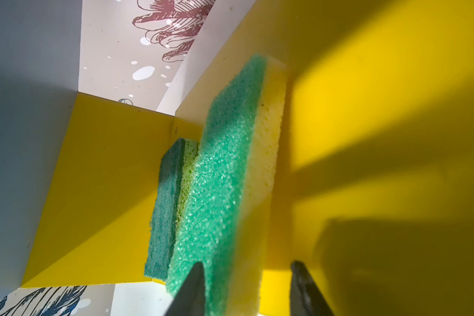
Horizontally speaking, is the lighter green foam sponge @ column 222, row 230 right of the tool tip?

No.

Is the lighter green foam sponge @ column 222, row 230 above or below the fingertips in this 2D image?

Above.

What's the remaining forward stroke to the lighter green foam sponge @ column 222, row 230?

1.9 cm.

